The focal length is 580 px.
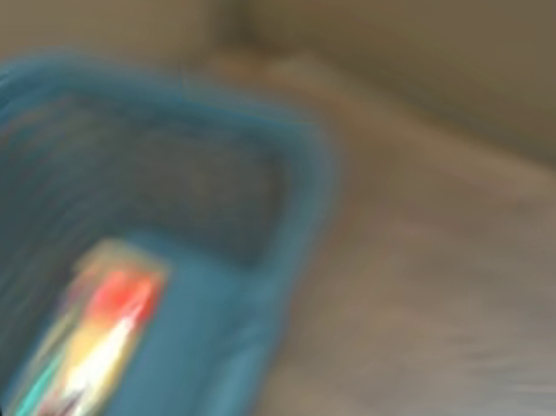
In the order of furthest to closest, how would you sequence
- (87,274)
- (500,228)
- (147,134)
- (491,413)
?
1. (500,228)
2. (87,274)
3. (491,413)
4. (147,134)

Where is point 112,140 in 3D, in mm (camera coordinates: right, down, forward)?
(-144, -59, 502)

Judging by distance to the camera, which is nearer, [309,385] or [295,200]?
[295,200]

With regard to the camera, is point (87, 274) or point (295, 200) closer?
point (295, 200)

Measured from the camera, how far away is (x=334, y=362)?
0.60m

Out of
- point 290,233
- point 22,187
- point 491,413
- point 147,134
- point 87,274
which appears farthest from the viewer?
point 87,274

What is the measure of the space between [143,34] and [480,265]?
0.51 m

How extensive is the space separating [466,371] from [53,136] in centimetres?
46.3

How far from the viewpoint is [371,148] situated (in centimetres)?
74.6

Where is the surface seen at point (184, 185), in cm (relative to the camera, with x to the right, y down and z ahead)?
(-8.3, -2.0, 51.3)

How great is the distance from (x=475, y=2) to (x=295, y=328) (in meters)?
0.40

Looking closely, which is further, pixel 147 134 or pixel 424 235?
pixel 424 235

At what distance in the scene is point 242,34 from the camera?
32.42 inches

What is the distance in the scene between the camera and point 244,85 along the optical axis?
0.82m

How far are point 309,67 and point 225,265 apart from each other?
1.099 ft

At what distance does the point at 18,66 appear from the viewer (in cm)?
45.4

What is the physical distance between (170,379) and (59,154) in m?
0.24

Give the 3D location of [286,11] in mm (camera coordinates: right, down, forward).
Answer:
(12, -256, 740)

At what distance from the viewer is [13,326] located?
58.3 centimetres

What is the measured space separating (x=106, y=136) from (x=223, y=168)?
0.12m

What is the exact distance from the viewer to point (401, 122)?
76.6 cm

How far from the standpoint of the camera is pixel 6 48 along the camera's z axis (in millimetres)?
588

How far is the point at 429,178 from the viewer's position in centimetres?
71.7
